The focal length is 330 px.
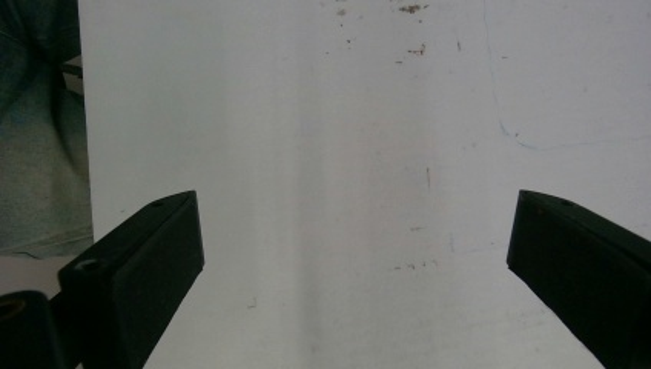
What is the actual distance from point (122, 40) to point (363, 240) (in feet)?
0.729

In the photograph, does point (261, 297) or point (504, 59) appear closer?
point (261, 297)

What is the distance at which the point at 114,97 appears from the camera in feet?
0.756

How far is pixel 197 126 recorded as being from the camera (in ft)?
0.773

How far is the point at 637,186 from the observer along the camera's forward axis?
274 millimetres

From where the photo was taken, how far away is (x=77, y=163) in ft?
1.049

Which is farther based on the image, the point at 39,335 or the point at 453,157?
the point at 453,157

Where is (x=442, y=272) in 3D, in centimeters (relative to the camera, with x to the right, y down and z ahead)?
(8.9, 6.7, 25.2)

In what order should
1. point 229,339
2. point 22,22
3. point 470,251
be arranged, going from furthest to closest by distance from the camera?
point 22,22, point 470,251, point 229,339

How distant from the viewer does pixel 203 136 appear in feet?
0.774

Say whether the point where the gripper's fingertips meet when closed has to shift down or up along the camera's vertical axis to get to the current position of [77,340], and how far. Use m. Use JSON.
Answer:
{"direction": "down", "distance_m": 0.021}

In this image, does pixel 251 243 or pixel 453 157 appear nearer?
pixel 251 243

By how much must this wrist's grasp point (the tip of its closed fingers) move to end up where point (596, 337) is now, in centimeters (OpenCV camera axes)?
(4.9, 2.6, -4.2)

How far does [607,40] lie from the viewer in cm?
27.7

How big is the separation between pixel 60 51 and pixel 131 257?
0.484 metres

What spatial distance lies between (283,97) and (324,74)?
0.036 m

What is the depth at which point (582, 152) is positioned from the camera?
0.270m

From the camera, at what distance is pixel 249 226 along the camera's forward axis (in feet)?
0.776

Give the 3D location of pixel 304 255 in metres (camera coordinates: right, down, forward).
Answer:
(-0.014, 0.052, 0.240)

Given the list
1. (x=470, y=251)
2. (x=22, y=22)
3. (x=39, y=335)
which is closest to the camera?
(x=39, y=335)

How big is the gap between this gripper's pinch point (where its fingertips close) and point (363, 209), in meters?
0.136

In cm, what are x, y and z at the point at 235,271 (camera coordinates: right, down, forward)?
(-6.3, 6.1, 23.4)

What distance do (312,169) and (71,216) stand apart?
253 mm

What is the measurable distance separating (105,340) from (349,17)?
25.3 cm

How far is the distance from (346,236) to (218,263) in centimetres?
9.2

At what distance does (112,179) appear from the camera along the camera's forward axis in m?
0.228

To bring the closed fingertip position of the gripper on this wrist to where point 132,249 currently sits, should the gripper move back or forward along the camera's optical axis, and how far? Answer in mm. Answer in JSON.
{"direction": "back", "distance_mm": 46}
